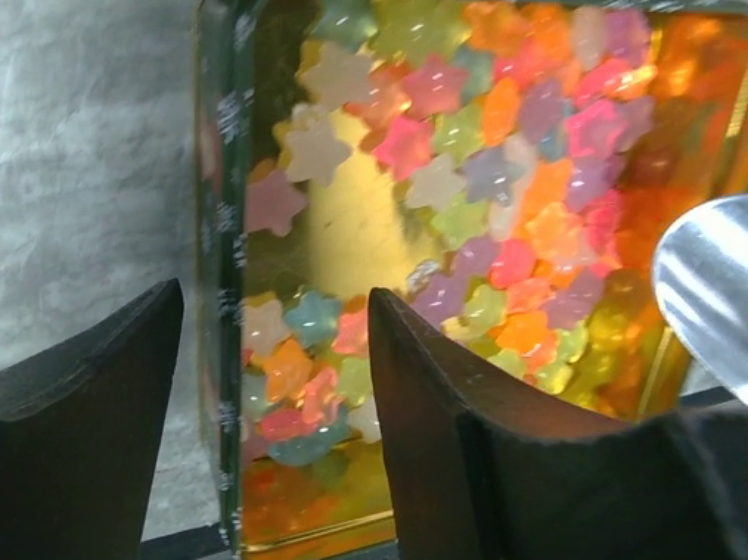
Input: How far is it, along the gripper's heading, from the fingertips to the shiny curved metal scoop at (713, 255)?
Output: approx. 1.9 cm
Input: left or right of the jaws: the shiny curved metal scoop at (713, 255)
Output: right
